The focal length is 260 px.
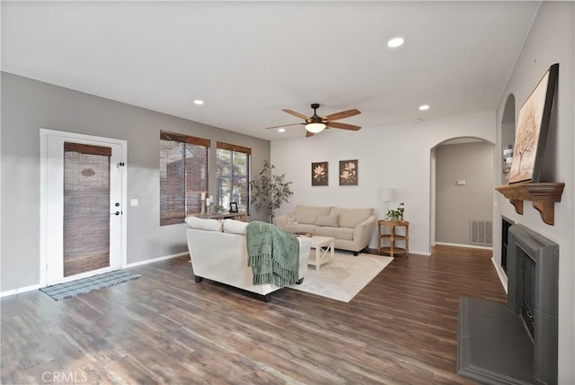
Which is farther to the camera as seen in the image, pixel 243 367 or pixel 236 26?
pixel 236 26

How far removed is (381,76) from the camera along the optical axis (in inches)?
136

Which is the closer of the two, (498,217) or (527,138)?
(527,138)

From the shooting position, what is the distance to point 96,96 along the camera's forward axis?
4.23m

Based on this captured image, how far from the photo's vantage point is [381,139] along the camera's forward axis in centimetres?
616

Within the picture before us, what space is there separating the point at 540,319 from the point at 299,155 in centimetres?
613

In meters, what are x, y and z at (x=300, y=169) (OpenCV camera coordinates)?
(0.36, -0.64, 7.39)

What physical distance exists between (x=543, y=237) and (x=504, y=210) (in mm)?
2017

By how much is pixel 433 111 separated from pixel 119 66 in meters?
5.07

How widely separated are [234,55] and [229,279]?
2.72m

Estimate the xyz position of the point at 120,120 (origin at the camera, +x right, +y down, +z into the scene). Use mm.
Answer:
(-2865, -1228, 4543)

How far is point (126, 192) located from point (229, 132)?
2.87m

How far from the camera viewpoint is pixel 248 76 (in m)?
3.50

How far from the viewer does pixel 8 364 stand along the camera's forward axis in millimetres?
2037

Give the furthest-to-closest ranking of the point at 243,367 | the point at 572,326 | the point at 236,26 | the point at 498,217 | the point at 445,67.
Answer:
the point at 498,217, the point at 445,67, the point at 236,26, the point at 243,367, the point at 572,326

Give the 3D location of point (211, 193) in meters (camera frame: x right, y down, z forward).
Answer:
(-1.75, 0.03, 6.07)

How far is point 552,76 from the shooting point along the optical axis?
5.89ft

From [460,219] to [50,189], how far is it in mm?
8271

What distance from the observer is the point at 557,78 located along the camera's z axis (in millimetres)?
1786

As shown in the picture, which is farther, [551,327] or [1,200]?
[1,200]

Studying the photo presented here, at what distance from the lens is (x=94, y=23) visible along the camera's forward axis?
2.40 metres

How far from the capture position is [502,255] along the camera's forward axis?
3969 millimetres

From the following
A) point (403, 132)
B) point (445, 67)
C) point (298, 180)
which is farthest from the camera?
point (298, 180)
